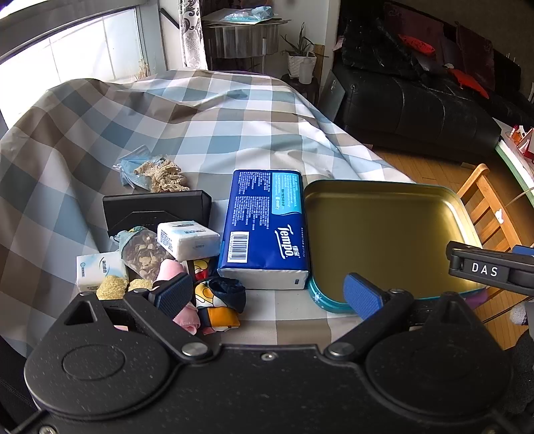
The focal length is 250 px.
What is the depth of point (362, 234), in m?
0.34
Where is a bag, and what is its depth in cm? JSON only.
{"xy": [146, 254], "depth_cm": 28.0}
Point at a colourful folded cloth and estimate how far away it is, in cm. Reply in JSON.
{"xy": [216, 303], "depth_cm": 24.0}
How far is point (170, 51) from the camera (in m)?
1.06
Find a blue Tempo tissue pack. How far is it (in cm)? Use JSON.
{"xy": [267, 226], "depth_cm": 27.8}
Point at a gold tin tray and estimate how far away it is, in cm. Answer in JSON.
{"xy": [393, 233], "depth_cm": 34.5}
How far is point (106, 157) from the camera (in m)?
0.39
